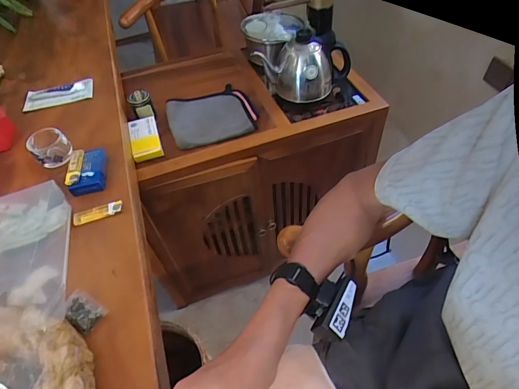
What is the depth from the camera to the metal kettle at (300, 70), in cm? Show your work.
Edges: (269, 83), (345, 48)
Physical size parallel to the image plane ≈ 20.7 cm
Size in the image = √((345 - 269)² + (83 - 48)²) = 84 px
Focal length ≈ 370 px
Depth = focal length × physical size / size in the image = 370 × 20.7 / 84 = 91.2 cm
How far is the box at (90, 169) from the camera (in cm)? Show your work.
Edges: (87, 150), (87, 194)
Physical size parallel to the image plane ≈ 7.9 cm
Size in the image = 194 - 150 = 44 px
Depth = focal length × physical size / size in the image = 370 × 7.9 / 44 = 66.4 cm
